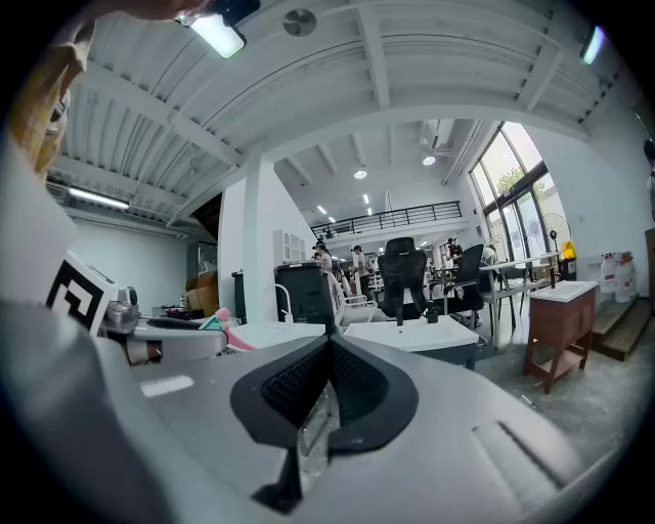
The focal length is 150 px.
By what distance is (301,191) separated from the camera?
7120 mm

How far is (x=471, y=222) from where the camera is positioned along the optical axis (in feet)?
14.240

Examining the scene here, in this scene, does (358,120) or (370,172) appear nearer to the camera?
(358,120)

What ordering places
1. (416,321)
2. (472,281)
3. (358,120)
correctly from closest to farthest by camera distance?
(416,321), (472,281), (358,120)

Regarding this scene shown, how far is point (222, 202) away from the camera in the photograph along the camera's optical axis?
2.007m

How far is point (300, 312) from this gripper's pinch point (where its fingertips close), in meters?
1.506

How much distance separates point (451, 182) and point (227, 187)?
7611mm

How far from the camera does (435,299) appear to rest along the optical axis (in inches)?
58.31

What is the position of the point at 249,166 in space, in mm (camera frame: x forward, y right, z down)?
(1523, -931, -1095)

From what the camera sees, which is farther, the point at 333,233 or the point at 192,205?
the point at 333,233

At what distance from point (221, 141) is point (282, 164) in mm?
4789

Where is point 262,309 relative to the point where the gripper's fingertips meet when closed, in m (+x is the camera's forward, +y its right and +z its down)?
(1.197, -0.597, 0.398)

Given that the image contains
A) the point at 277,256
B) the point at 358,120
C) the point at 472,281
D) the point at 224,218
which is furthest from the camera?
the point at 277,256

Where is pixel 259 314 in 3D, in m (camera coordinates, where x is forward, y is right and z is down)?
(1.289, -0.631, 0.497)

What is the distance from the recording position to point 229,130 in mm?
1280

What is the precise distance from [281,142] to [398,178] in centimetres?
590.4

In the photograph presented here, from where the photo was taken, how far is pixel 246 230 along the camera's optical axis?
1416 millimetres

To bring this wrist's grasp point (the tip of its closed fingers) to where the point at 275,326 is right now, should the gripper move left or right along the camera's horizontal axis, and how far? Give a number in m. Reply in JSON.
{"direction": "left", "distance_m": 0.400}

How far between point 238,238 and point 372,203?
6.204 meters

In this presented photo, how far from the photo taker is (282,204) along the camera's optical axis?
3.452 metres

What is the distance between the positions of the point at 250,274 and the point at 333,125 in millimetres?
1666

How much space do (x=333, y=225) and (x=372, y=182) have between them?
104.50 inches

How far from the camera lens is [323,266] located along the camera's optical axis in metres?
1.679

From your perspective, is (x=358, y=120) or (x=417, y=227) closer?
(x=358, y=120)

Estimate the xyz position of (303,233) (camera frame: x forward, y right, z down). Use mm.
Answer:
(4308, -727, -743)

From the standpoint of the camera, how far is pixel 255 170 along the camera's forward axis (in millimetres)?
1473

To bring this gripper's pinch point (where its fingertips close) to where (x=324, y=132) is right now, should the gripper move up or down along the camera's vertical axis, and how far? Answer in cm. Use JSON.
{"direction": "up", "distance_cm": 136.6}
